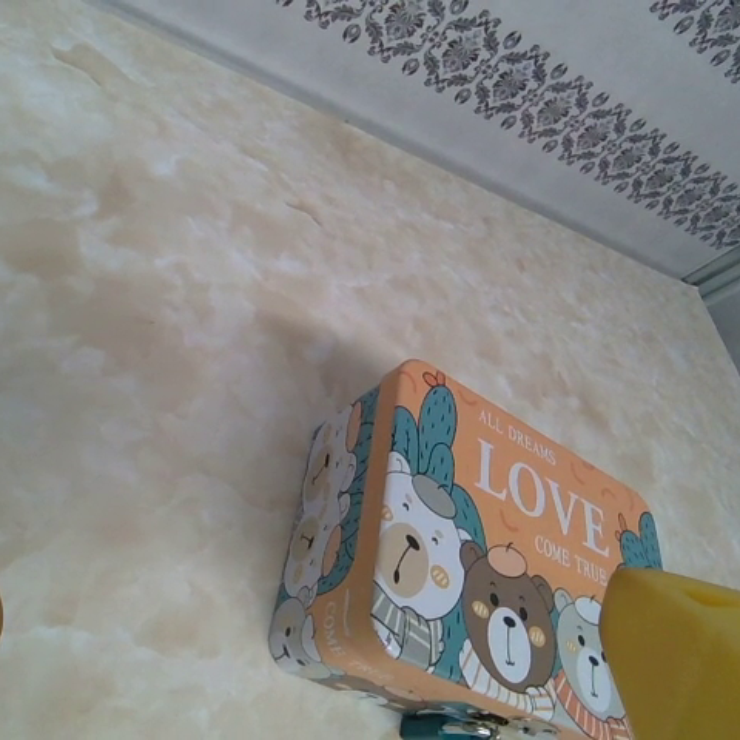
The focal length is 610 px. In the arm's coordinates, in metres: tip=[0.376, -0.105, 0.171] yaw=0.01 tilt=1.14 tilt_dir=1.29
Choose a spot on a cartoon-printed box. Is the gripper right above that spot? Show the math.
Cartoon-printed box: pixel (457, 546)
Where the gripper would land: (46, 696)
Offset right in the picture ≈ 0.123 m
Offset up in the picture ≈ 0.054 m
Picture right, in the arm's axes = (cos(yaw), sin(yaw)) = (cos(0.01), sin(0.01)) = (1.000, 0.010)
Picture up, in the arm's axes = (-sin(yaw), cos(yaw)) = (-0.010, 1.000)
Move = offset right × picture right + offset up × picture up = 0.123 × (1.000, 0.010) + 0.054 × (-0.010, 1.000) = (0.122, 0.055) m
New position = tip + move = (0.376, -0.105) + (0.122, 0.055) = (0.498, -0.050) m
Distance to move = √(0.122² + 0.055²) = 0.134 m
Lined up (within 0.02 m)? 0.134 ≥ 0.02, so no
